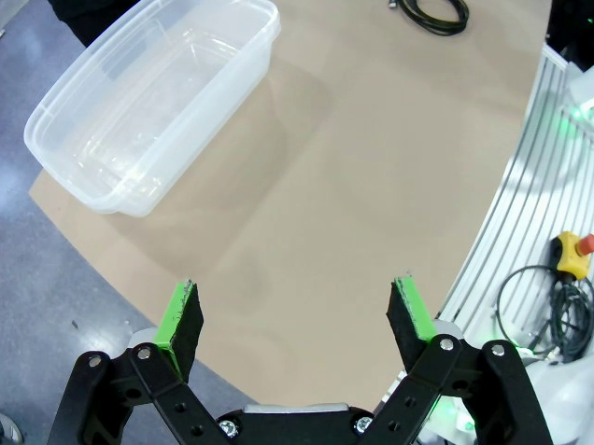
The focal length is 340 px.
* **the point at (x=21, y=224) farther than the point at (x=418, y=118) by:** 85.9 cm
* **d(the point at (x=21, y=224), the point at (x=418, y=118)):** 181.5 cm
* **real distance the point at (x=306, y=135) to the point at (x=492, y=50):** 42.2 cm
* **the point at (x=306, y=135) distance to camera:** 44.9 cm
* **the point at (x=175, y=266) depth from viewpoint:** 40.1 cm
* **larger camera distance the point at (x=555, y=160) or the point at (x=492, y=50):** the point at (x=555, y=160)
* **the point at (x=102, y=48) to the point at (x=555, y=160) straight line:** 91.3 cm
